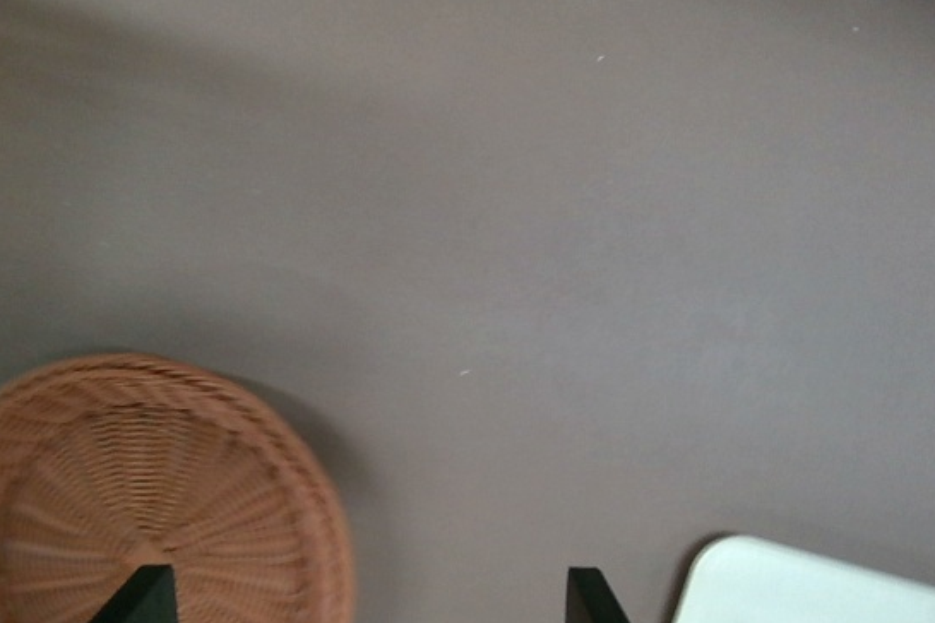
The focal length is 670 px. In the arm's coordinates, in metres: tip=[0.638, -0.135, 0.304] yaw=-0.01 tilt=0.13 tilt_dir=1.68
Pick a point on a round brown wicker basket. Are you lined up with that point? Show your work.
Round brown wicker basket: pixel (107, 464)
Spot straight below the gripper: (413, 418)
Gap right in the image: about -0.214 m
Gap up in the image: about -0.028 m
Image right, in the arm's axes = (cos(yaw), sin(yaw)) = (cos(-0.01), sin(-0.01)) = (1.000, -0.010)
Image up, in the arm's axes = (-sin(yaw), cos(yaw)) = (0.010, 1.000)
Move = gap right * image right + gap up * image up = -0.214 * (1.000, -0.010) + (-0.028) * (0.010, 1.000) = (-0.214, -0.026) m
Goal = tip + move = (0.638, -0.135) + (-0.214, -0.026) = (0.424, -0.161) m
Distance to move = sqrt((-0.214)^2 + (-0.026)^2) = 0.216 m
Lined up (within 0.02 m)? 0.216 >= 0.02, so no
